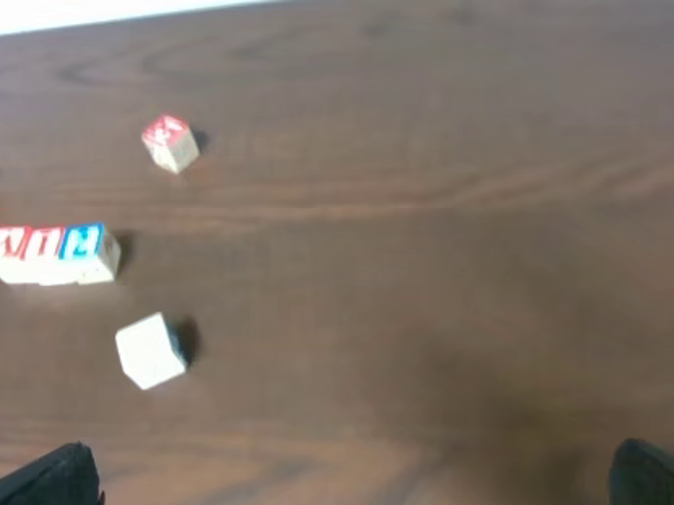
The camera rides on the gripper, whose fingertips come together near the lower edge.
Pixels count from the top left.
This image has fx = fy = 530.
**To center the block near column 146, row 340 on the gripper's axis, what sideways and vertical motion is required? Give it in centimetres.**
12.5 left, then 9.3 down

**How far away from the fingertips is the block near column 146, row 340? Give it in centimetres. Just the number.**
26.2

